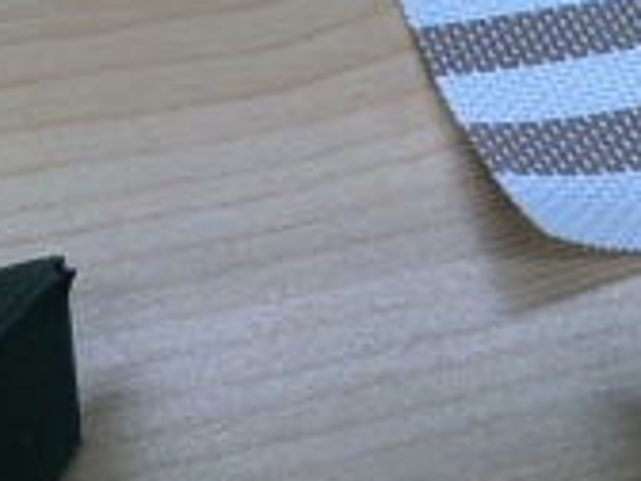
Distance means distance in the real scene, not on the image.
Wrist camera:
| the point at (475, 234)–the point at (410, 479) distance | 4 centimetres |
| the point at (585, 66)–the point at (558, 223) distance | 3 centimetres |
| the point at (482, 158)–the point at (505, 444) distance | 4 centimetres |
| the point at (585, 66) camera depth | 13 centimetres |
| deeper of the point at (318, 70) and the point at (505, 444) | the point at (318, 70) |
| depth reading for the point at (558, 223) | 11 centimetres |
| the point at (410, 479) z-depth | 10 centimetres |
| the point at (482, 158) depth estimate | 12 centimetres |
